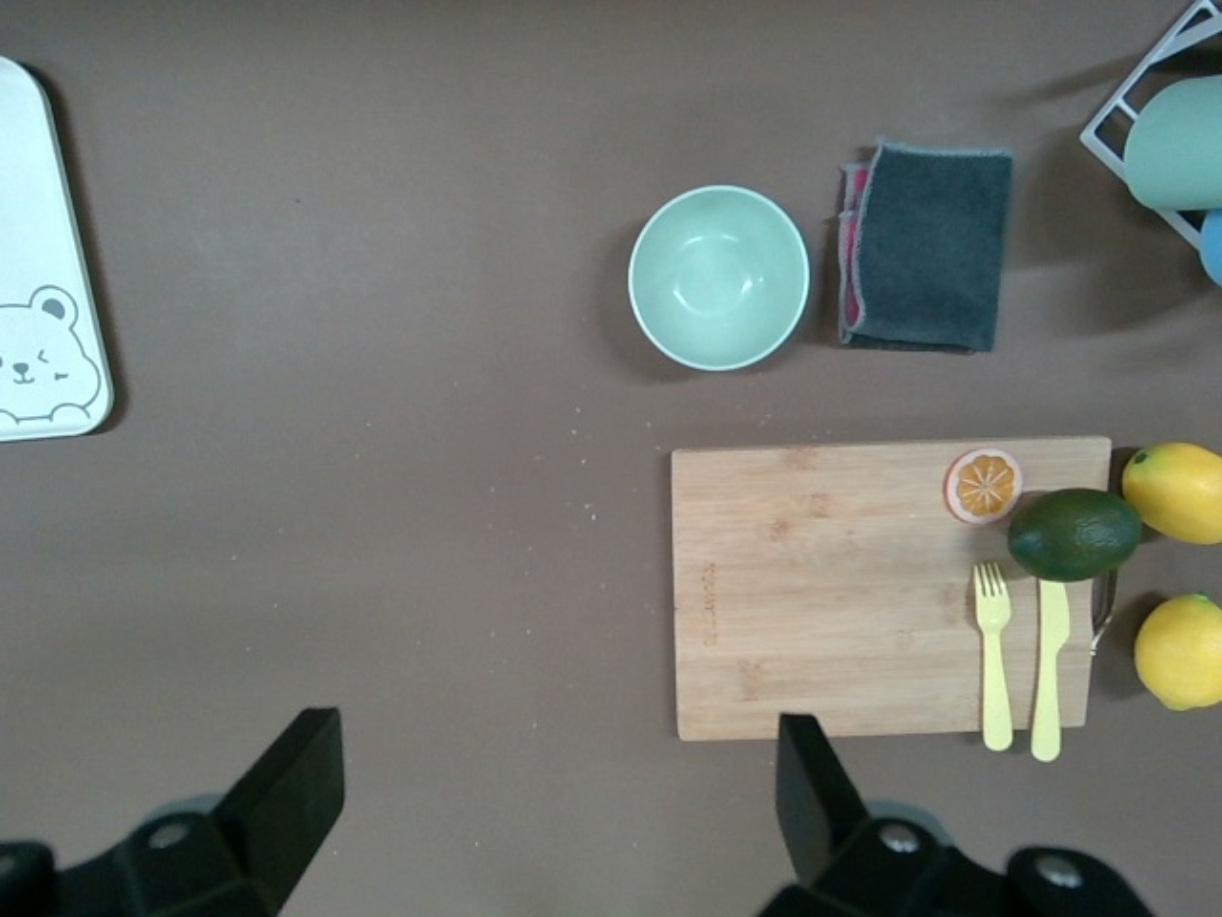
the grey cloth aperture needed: 12.0 centimeters
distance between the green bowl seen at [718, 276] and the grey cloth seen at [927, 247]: 14.8 centimeters
